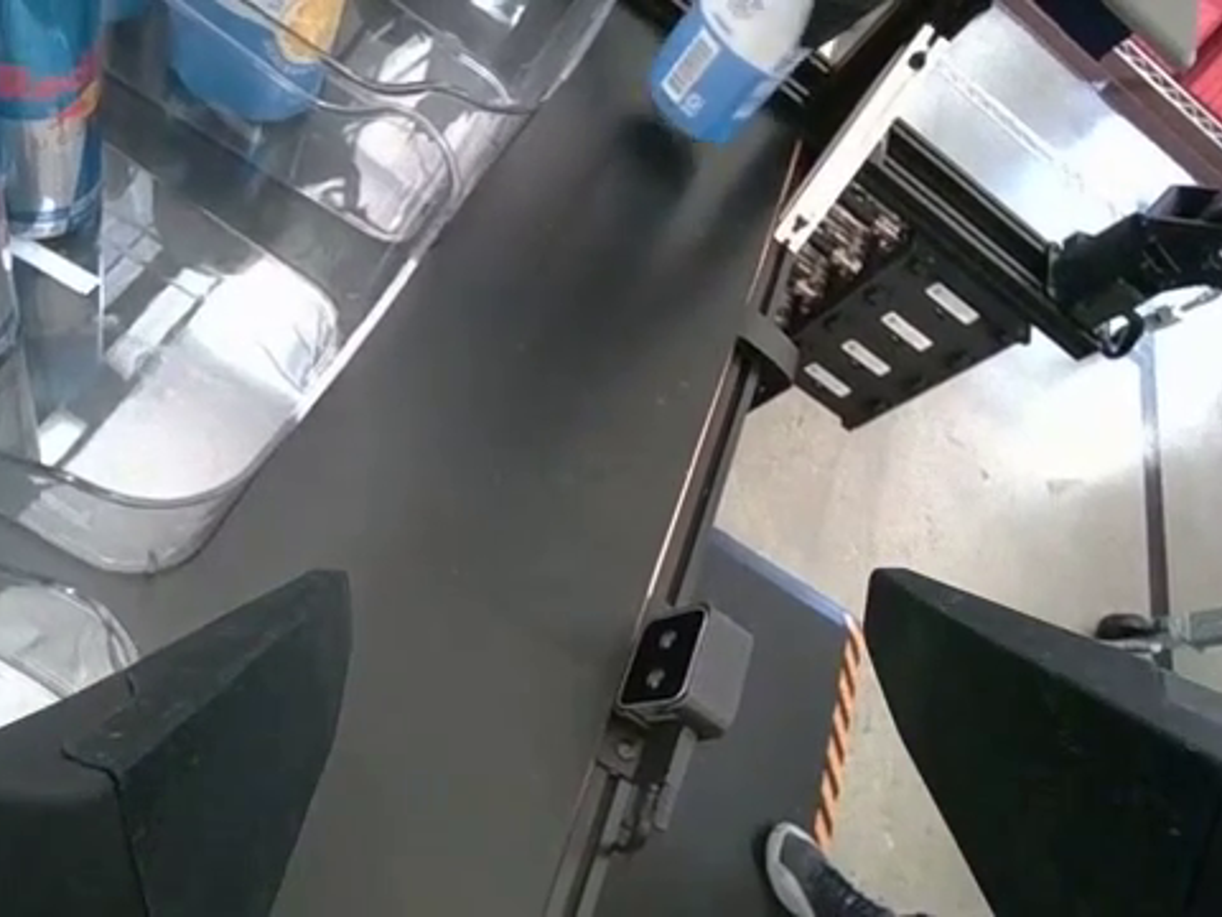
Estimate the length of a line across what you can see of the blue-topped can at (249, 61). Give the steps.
Real span ≈ 6.2 cm
Edge pixels: (171, 61), (319, 61)
Span in the image = 319 − 171 = 148 px
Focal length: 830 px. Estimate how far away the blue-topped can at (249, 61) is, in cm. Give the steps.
Distance = focal length × real span / span in the image = 830 × 6.2 / 148 = 34.8 cm
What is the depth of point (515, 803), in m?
0.317
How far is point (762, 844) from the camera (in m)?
1.242
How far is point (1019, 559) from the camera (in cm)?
172.8
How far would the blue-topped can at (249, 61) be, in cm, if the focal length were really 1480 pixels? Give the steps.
Distance = focal length × real span / span in the image = 1480 × 6.2 / 148 = 62.0 cm
